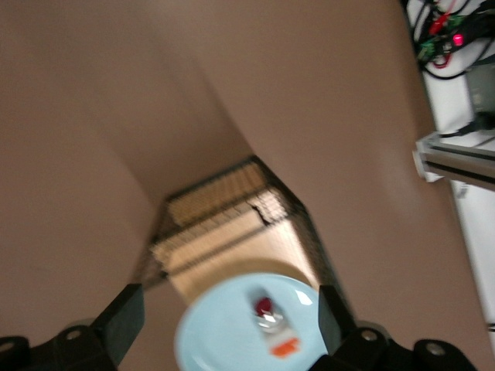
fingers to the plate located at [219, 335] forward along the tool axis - 19 cm.
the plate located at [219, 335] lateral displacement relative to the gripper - Left: 3 cm.
